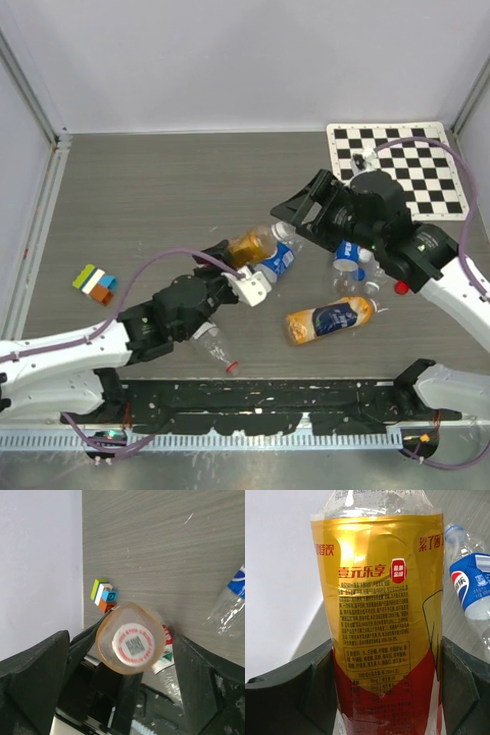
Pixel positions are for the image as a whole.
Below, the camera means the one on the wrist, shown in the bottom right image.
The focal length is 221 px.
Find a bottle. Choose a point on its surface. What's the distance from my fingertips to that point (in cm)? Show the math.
Where the fingertips would meet: at (388, 640), depth ~ 14.9 cm
Bottle: at (382, 602), depth ~ 9.4 cm
Forward = object depth - fingertip depth = 9.4 - 14.9 = -5.5 cm
Right of the fingertips ~ -0.2 cm
Down from the fingertips ~ -2.3 cm
Total distance = sqrt(forward**2 + right**2 + down**2) = sqrt((-5.5)**2 + (-0.2)**2 + (-2.3)**2) = 6.0 cm
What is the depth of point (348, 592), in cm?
9.3
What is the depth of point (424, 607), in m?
0.100
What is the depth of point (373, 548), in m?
0.088
